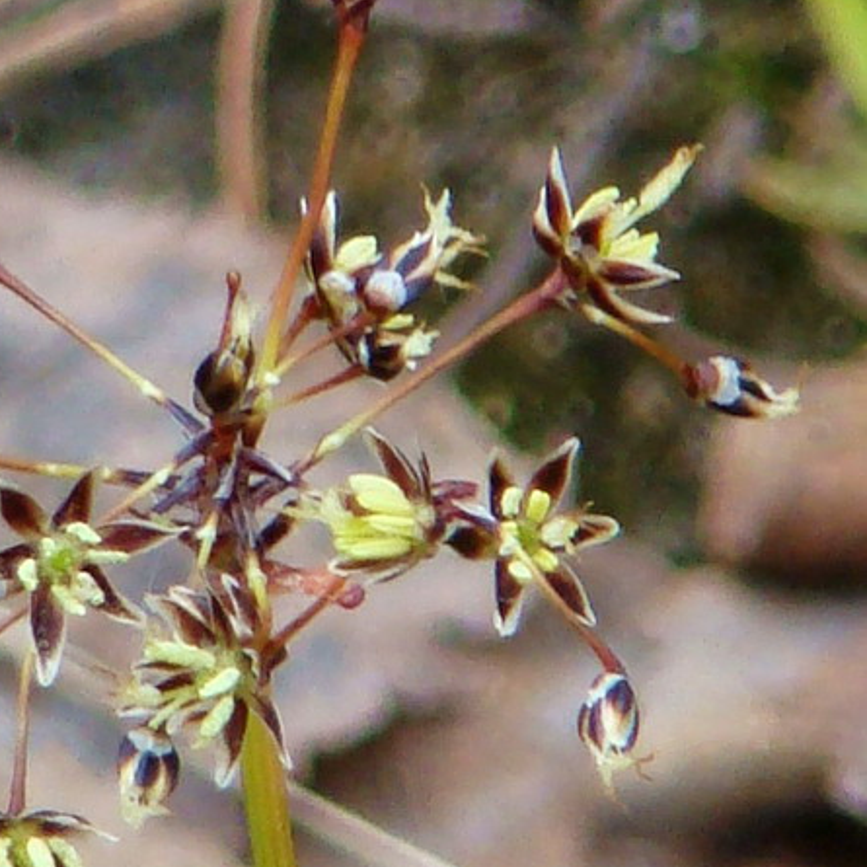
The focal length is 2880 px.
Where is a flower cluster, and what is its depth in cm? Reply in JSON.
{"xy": [240, 398], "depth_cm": 7.9}
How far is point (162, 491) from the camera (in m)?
0.082
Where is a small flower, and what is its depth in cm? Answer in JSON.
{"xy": [49, 565], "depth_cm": 7.9}
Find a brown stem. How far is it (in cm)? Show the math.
Pixel: (314, 186)
Edge pixels: (267, 369), (361, 18)
Apparent span = √((361 − 267)² + (369 − 18)²) = 363 px
Actual span ≈ 1.1 cm
Distance = focal length × actual span / apparent span = 2880 × 1.1 / 363 = 8.7 cm
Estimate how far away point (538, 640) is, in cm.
11.8
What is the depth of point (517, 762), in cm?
11.3
